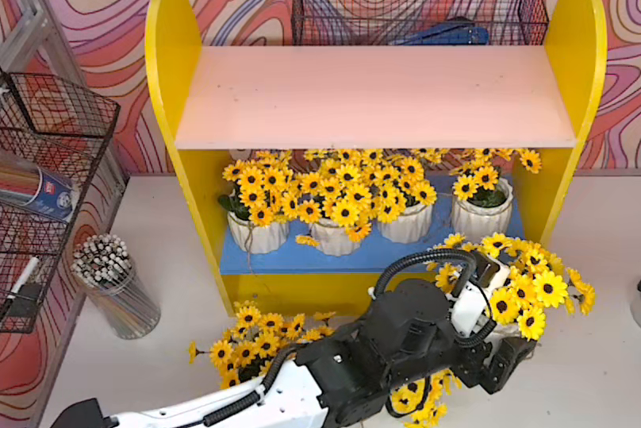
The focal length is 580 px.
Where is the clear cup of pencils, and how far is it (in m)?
(104, 266), 0.849 m
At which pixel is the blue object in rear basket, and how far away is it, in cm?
(458, 32), 90.4 cm
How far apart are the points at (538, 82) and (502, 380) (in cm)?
39.4
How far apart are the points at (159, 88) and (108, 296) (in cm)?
39.1
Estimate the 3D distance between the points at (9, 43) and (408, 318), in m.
0.769
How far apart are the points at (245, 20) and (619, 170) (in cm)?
83.7
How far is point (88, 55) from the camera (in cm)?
103.1
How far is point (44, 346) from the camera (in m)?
0.992
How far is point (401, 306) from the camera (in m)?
0.551
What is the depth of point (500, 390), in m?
0.658
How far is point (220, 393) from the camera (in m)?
0.501
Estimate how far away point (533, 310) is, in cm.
60.7
